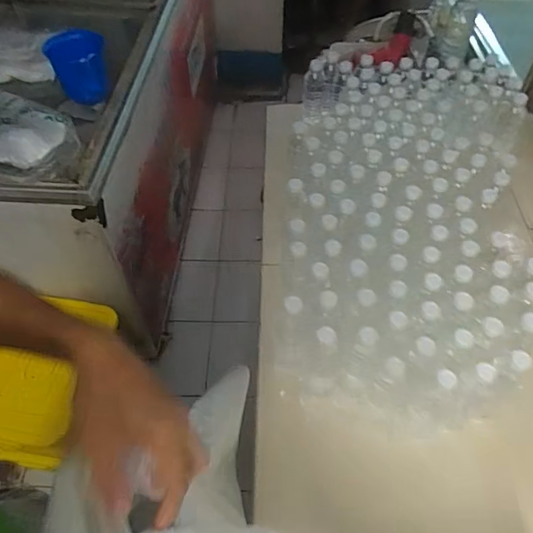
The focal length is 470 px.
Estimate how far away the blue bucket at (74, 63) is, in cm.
120.0
